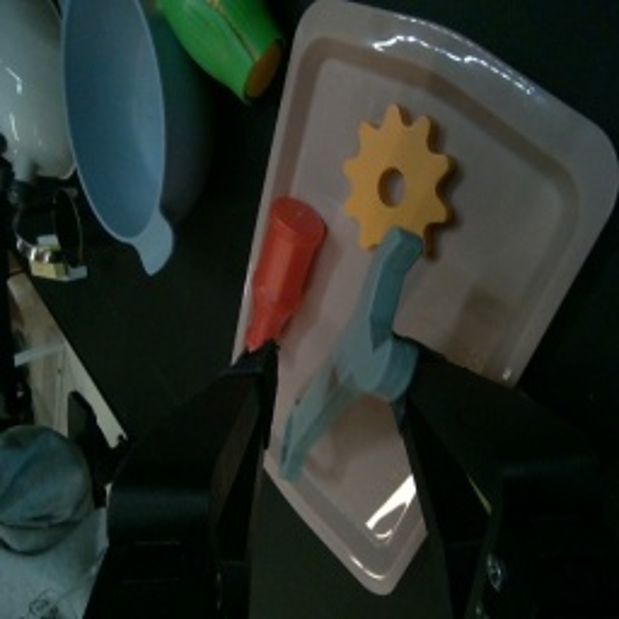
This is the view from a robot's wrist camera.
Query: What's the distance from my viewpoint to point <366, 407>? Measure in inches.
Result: Its depth is about 8.9 inches.
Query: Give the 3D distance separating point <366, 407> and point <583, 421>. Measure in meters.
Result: Straight line: 0.107 meters.
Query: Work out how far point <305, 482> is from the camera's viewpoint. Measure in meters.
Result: It's about 0.265 meters away.
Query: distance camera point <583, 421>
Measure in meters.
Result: The camera is 0.160 meters from point <583, 421>.
